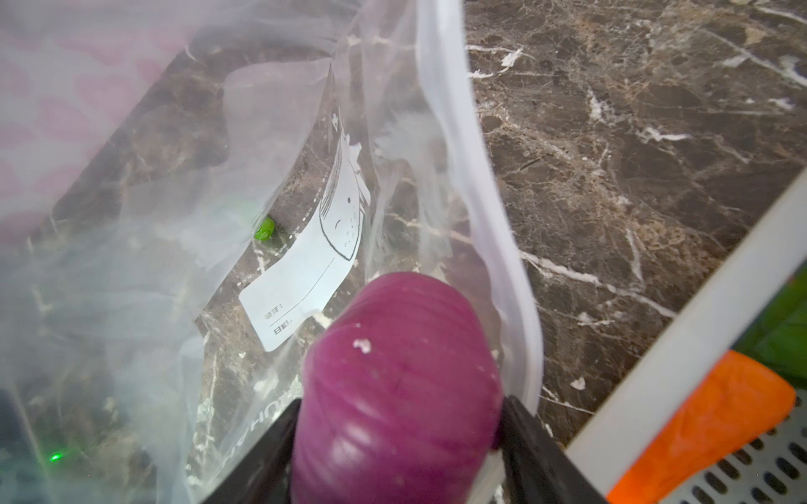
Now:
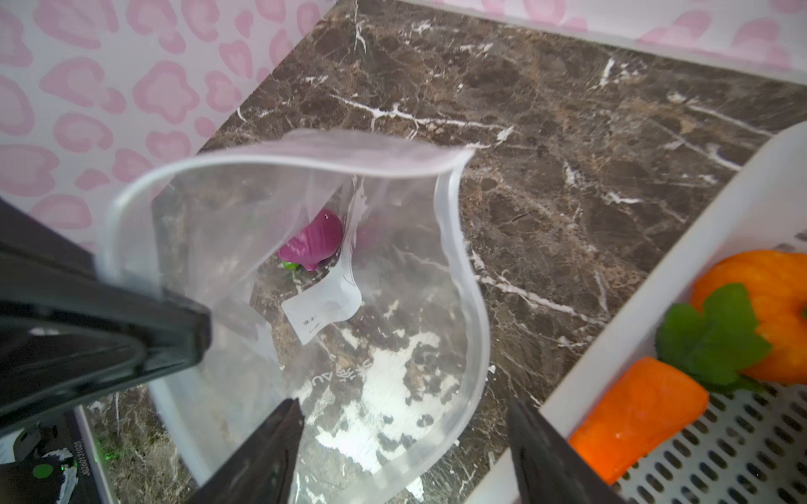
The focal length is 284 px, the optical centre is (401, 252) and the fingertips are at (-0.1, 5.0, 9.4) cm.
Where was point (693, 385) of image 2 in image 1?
[775, 381]
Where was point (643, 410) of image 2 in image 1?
[702, 413]
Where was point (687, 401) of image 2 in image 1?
[765, 401]
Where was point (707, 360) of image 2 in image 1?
[792, 345]
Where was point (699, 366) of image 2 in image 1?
[779, 354]
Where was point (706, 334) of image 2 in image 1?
[791, 315]
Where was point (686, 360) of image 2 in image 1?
[760, 346]
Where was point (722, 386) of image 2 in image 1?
[804, 380]
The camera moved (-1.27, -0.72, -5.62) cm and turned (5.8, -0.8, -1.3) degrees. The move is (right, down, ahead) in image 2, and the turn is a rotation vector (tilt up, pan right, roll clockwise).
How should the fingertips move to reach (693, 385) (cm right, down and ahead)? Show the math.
Same point in image 1: (775, 381)
Lens distortion: small
Corrected for the turn = (775, 381) rotated by (-5.8, 0.8, 1.3) degrees = (804, 430)
Disparity in x = 804 - 693 = 111 px
Pixels from centre = 804 - 401 = 403 px
Depth = (focal length · move right - pixels from centre · move ahead) / disparity = (284 · (-1.27) - 403 · (-5.62)) / 111 = (-360.68 - (-2264.86)) / 111 = 1904.18 / 111 = 17.2 cm
Right of the camera ≈ 17.8 cm
Down from the camera ≈ 7.6 cm
Offset = (right, down, depth) - fingertips = (17.8, 7.6, 17.2) - (-0.1, 5.0, 9.4) = (17.9, 2.6, 7.8) cm
If I closed now, would that point be between the fingertips? no
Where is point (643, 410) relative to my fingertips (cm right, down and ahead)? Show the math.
Same point in image 1: (702, 413)
Lens distortion: small
Corrected for the turn = (702, 413) rotated by (-5.8, 0.8, 1.3) degrees = (727, 464)
Disparity in x = 727 - 643 = 84 px
Pixels from centre = 727 - 401 = 326 px
Depth = (focal length · move right - pixels from centre · move ahead) / disparity = (284 · (-1.27) - 326 · (-5.62)) / 84 = (-360.68 - (-1832.12)) / 84 = 1471.44 / 84 = 17.5 cm
Right of the camera ≈ 15.0 cm
Down from the camera ≈ 9.2 cm
Offset = (right, down, depth) - fingertips = (15.0, 9.2, 17.5) - (-0.1, 5.0, 9.4) = (15.1, 4.2, 8.1) cm
If I closed now, would that point be between the fingertips? no
